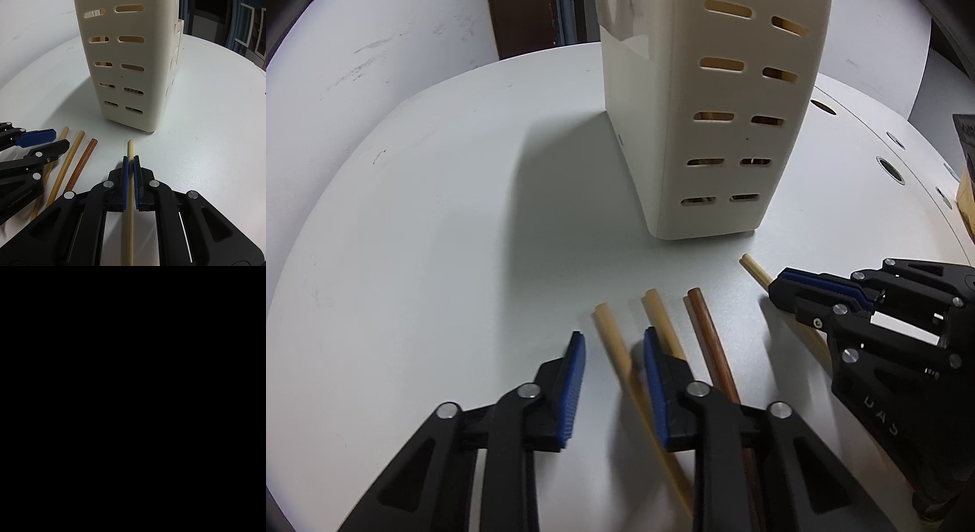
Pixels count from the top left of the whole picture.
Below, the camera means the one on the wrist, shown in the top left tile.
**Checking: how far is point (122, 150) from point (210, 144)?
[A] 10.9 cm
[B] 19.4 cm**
[A]

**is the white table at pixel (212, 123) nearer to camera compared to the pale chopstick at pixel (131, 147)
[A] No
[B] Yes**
[A]

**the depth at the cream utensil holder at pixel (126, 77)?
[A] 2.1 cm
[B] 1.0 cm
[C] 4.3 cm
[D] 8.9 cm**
[D]

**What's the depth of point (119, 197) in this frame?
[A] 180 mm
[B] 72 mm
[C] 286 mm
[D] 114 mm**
[B]

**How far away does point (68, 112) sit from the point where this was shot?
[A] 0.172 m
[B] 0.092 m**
[A]

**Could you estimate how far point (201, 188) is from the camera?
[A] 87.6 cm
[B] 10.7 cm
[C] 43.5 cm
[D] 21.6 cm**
[B]

